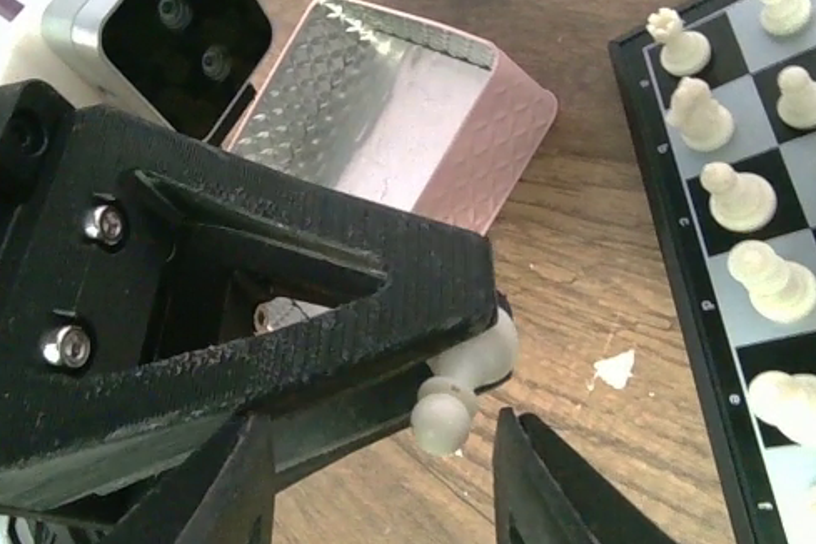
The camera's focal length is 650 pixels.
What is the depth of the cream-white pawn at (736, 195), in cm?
20.9
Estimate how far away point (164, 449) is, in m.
0.096
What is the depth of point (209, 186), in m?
0.109
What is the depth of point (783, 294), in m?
0.192
